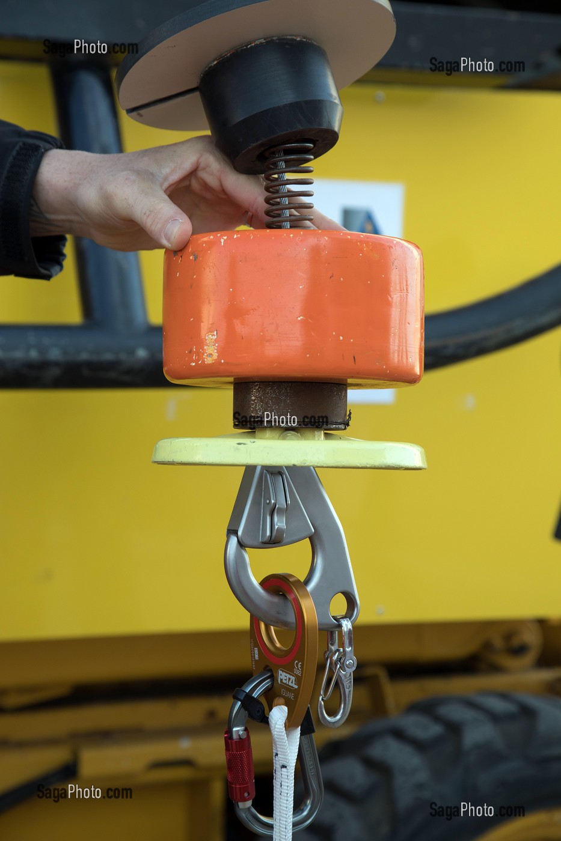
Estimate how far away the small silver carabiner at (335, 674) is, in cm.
71.4
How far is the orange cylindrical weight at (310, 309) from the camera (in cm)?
66.3
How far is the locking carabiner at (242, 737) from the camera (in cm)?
71.3
